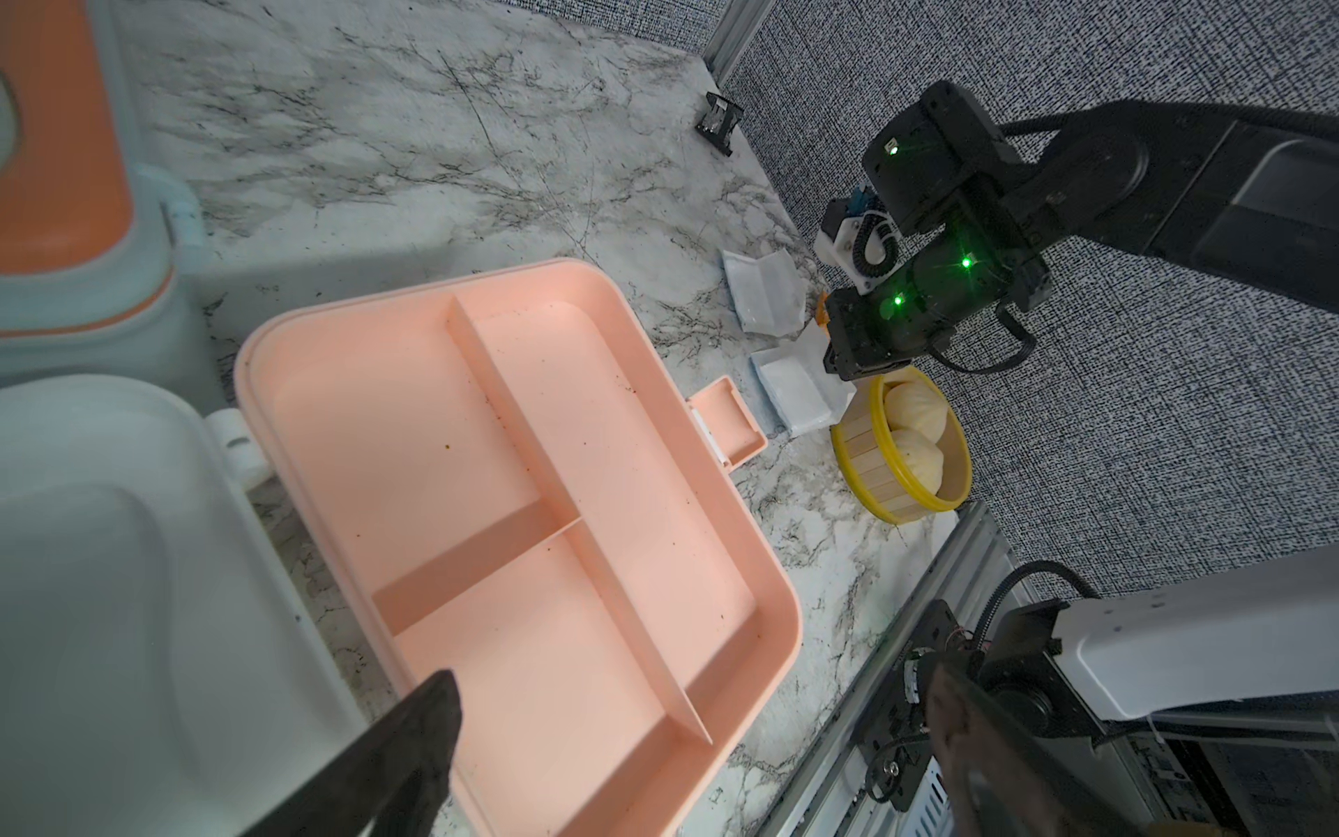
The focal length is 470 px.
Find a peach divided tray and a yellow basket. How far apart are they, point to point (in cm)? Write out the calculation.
Peach divided tray: pixel (499, 463), depth ≈ 19.6 cm
Yellow basket: pixel (876, 472), depth ≈ 47.6 cm
Difference in the image plane ≈ 27.4 cm
Depth difference = 47.6 - 19.6 = 28.0 cm
Straight-line distance = √(difference in the image plane² + depth difference²) = √(27.4² + 28.0²) = 39.2 cm
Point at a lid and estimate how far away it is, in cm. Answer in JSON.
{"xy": [178, 707], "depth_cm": 13.0}
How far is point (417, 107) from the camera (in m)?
0.365
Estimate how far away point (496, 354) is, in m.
0.209
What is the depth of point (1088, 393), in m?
0.538
